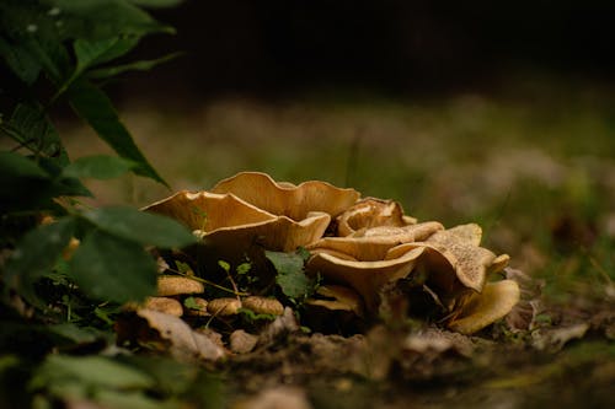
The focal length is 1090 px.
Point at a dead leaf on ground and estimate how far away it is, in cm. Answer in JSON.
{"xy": [169, 335], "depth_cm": 64.7}
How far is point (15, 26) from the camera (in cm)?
64.7
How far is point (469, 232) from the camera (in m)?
0.77
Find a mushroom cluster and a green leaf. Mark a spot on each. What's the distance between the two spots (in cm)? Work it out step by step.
Mushroom cluster: pixel (351, 246), depth ≈ 69.8 cm
Green leaf: pixel (89, 373), depth ≈ 55.6 cm
Offset across the image ≈ 15.2 cm
Depth offset = 69.8 - 55.6 = 14.2 cm
Distance = √(offset across the image² + depth offset²) = √(15.2² + 14.2²) = 20.8 cm
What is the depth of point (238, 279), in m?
0.74
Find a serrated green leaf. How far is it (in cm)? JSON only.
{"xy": [140, 226], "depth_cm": 58.2}
